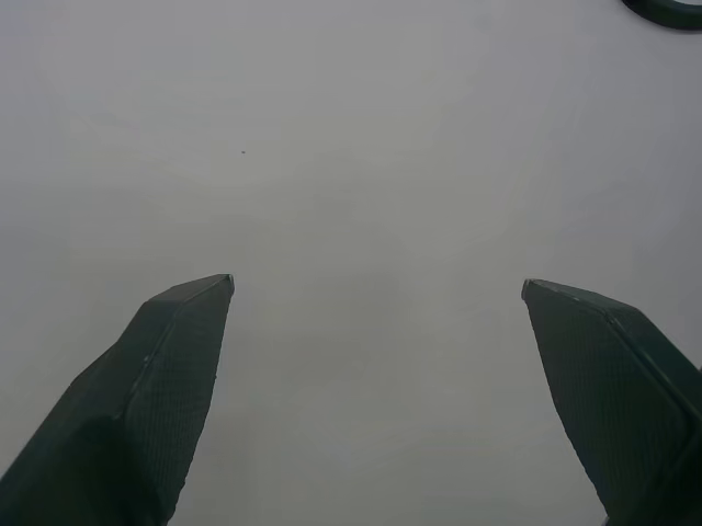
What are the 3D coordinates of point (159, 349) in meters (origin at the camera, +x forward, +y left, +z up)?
(0.064, 0.028, -0.013)

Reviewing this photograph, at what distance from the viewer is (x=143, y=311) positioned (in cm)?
7.1

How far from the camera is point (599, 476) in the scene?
7.0 centimetres

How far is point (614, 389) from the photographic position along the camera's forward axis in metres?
0.068

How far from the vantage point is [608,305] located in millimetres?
76

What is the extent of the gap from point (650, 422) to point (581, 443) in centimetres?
1.8

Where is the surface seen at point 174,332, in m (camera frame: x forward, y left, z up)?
(0.068, 0.028, -0.011)

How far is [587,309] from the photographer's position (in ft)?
0.248

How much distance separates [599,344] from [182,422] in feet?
0.232

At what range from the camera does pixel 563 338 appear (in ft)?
0.276

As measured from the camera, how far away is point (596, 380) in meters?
0.073

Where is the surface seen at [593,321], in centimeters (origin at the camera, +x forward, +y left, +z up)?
(7.4, -4.2, -1.0)

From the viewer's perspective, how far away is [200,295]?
7.9 centimetres

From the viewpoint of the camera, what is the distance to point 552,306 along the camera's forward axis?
85 millimetres
